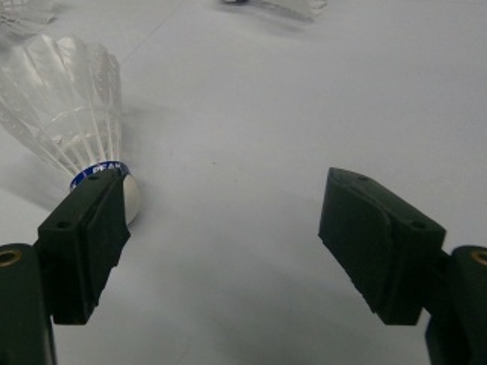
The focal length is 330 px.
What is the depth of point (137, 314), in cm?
11.9
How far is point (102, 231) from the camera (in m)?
0.076
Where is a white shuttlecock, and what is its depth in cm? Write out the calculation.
Pixel: (55, 95)
Opposite edges: (47, 162), (119, 82)
Apparent span = √((119 - 47)² + (162 - 82)²) = 108 px
True span ≈ 4.8 cm
Depth = focal length × true span / apparent span = 330 × 4.8 / 108 = 14.7 cm
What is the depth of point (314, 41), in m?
0.208
